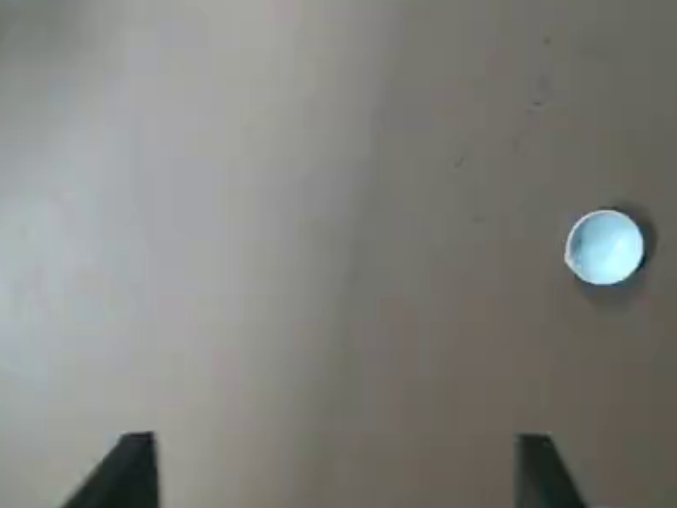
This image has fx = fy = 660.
Determine whether the surface at column 89, row 96 is positioned at a distance of less than 50 inches from the camera. Yes or no?
=> Yes
How far does the camera sit from the crucible at column 607, row 248? Report lengths in inches. Just the number.
=> 22.9
Distance between the surface at column 327, row 82 and the surface at column 180, row 505 please
Report lengths in inches. Just the number.
=> 17.0
Compute the depth of the surface at column 327, row 82 in camera coordinates. Report lengths in inches. Just the number.
=> 23.2
Out of the surface at column 595, row 91 and the surface at column 180, row 505, which is closer in?
=> surface at column 595, row 91
Estimate depth: the surface at column 98, row 77. Report lengths in inches. Just the number.
=> 24.0
